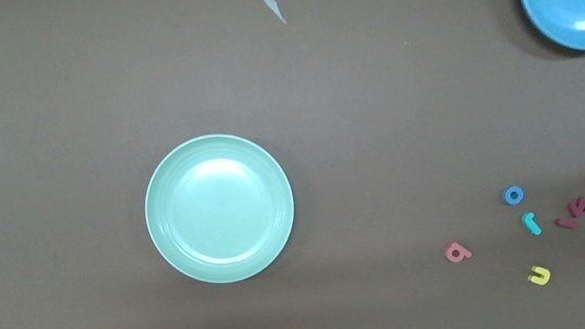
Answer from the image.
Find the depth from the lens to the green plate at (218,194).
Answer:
approximately 56.6 cm
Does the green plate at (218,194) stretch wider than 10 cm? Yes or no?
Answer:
yes
